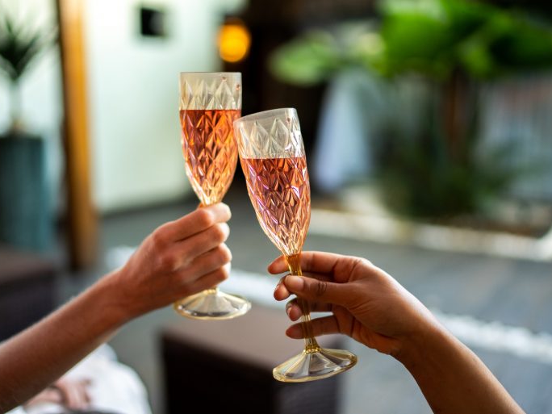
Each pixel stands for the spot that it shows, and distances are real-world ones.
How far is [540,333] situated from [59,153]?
4.44m

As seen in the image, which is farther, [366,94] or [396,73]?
[366,94]

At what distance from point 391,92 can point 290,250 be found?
684cm

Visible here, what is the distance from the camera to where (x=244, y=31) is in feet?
25.5

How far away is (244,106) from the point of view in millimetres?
8645

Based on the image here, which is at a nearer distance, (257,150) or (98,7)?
(257,150)

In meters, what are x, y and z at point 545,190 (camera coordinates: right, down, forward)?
(3.15, -0.20, 6.85)

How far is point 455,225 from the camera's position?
18.4 feet

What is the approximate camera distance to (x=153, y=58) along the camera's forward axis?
6.42m

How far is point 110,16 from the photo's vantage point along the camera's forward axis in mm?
5852

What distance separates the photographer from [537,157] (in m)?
6.82

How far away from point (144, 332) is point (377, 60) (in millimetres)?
3868

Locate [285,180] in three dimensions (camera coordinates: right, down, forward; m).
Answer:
(0.01, -0.04, 0.77)

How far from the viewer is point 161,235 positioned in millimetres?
838

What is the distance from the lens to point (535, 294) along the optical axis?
12.2ft

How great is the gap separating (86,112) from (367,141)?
443 centimetres

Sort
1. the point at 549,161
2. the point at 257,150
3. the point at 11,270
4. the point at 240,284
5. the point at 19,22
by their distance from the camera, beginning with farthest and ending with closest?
the point at 549,161
the point at 19,22
the point at 240,284
the point at 11,270
the point at 257,150

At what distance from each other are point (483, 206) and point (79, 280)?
381 centimetres

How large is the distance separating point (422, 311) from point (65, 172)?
3767 millimetres

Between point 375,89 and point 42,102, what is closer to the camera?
point 42,102

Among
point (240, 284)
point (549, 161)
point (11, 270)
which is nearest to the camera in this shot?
point (11, 270)

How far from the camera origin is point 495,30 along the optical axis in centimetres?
510

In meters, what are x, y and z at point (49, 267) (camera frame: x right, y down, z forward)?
(-1.07, 0.29, 2.75)
